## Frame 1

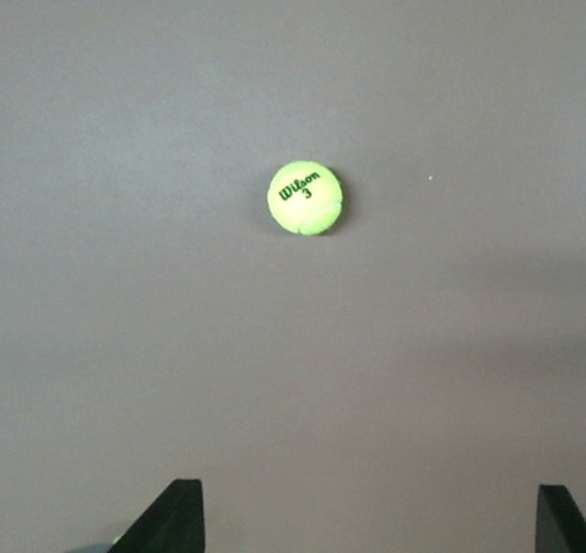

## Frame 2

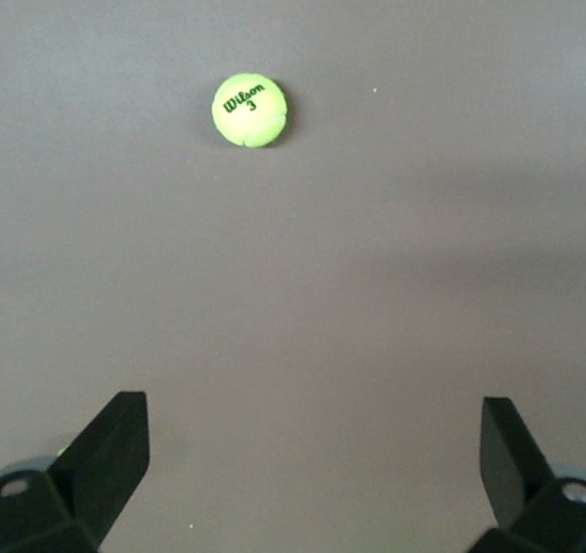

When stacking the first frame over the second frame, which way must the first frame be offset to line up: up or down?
up
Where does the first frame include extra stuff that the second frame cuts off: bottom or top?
top
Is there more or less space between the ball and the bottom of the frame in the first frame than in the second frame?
less
